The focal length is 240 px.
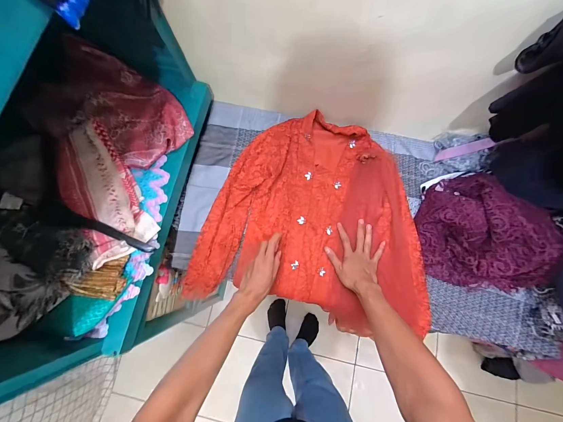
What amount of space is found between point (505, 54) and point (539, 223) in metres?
0.346

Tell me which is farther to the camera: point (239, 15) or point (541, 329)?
point (541, 329)

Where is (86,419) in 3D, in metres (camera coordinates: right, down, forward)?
(-0.892, 0.953, 1.111)

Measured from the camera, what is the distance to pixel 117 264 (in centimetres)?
52.3

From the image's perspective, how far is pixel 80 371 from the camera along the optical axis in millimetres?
1017

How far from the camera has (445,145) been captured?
0.662 meters

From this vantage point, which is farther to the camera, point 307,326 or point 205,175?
point 307,326

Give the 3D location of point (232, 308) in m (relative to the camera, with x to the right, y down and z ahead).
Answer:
(-0.095, 0.189, 0.471)

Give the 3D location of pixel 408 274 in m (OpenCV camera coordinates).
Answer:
(0.317, 0.159, 0.606)

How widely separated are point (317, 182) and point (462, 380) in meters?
1.390

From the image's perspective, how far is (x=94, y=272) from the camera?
1.639 feet

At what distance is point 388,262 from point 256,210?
37.0cm

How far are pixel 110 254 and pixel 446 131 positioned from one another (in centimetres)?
86.5

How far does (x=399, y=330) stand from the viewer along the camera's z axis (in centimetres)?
39.8

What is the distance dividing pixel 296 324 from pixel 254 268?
2.985 ft

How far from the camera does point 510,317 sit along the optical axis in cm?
59.8

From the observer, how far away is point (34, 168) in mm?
558

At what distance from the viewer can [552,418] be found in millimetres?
1065

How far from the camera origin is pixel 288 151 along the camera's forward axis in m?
0.690

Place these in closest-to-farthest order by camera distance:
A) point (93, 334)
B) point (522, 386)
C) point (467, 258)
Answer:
point (93, 334) < point (467, 258) < point (522, 386)

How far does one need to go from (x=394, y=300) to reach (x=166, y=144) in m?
0.675

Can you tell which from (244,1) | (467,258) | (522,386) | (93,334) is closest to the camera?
(244,1)

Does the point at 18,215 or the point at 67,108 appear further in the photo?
the point at 67,108
